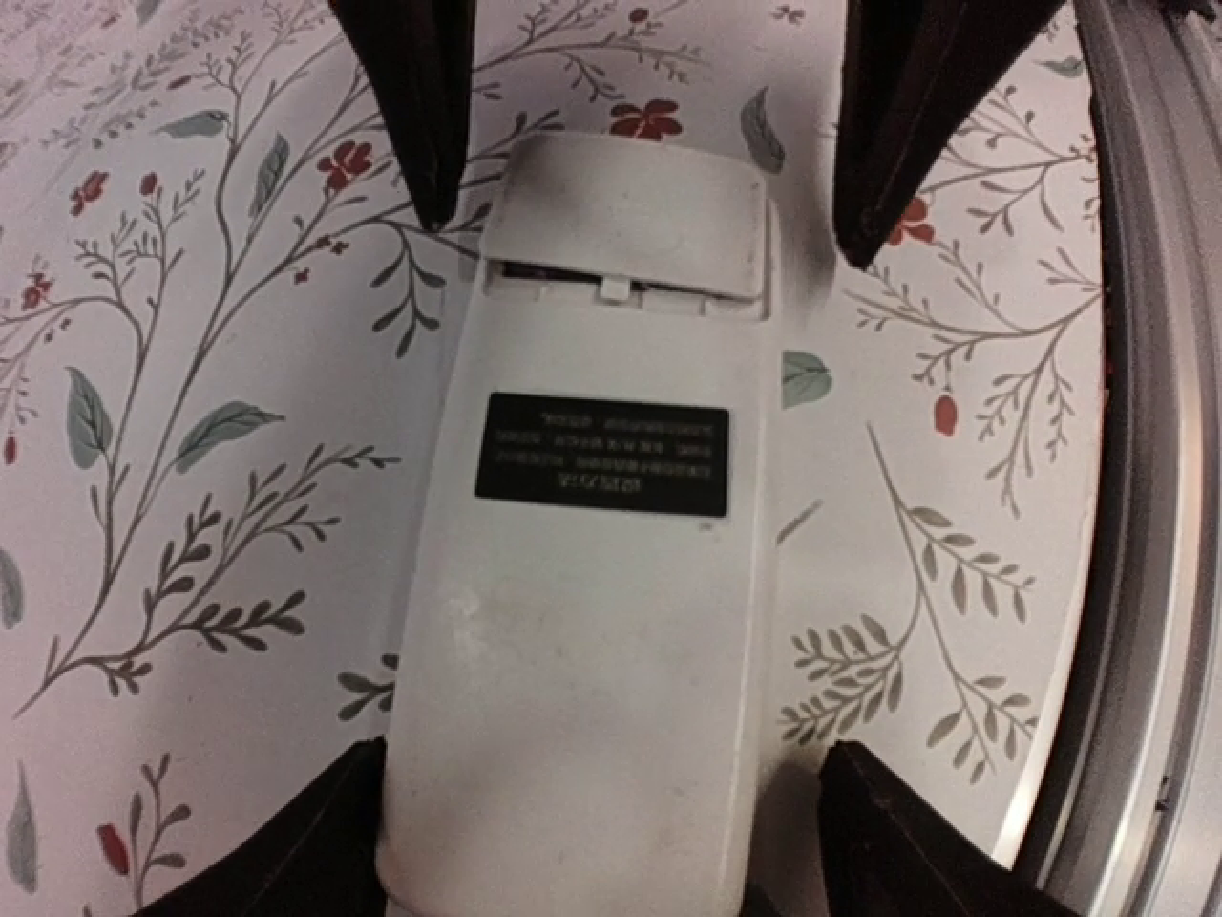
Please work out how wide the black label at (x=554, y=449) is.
1.6 centimetres
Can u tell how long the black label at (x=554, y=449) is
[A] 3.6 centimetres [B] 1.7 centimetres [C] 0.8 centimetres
A
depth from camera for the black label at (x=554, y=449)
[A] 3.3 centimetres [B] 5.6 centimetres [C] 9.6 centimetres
C
